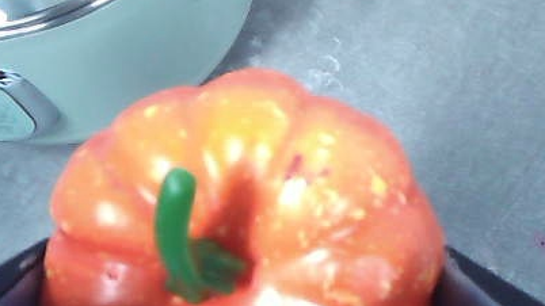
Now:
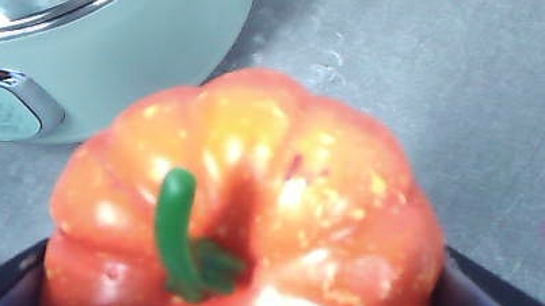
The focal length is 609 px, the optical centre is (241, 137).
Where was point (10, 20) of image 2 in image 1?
[6, 20]
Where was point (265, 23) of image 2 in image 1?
[263, 27]
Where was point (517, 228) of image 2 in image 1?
[511, 237]
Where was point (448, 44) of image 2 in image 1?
[445, 51]
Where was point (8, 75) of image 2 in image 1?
[3, 75]
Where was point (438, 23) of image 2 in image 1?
[436, 30]
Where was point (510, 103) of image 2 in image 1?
[507, 112]
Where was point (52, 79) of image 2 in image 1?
[47, 80]
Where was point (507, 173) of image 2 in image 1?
[503, 182]
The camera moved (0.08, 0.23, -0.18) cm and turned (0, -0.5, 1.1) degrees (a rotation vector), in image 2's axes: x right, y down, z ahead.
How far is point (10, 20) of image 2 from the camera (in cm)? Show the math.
Same point in image 1: (6, 20)
Lens distortion: small
With the camera's turn undone = (6, 20) rotated by (0, 0.5, -1.1) degrees = (10, 25)
Shift in y = 25 - 20 = 5 px, too small to triangulate
Depth by eye: about 27.1 cm
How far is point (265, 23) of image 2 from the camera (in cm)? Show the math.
Same point in image 1: (263, 27)
Lens distortion: small
With the camera's turn undone = (263, 27) rotated by (0, 0.5, -1.1) degrees = (266, 27)
Shift in y = 27 - 23 = 4 px, too small to triangulate
Depth by eye: about 42.1 cm
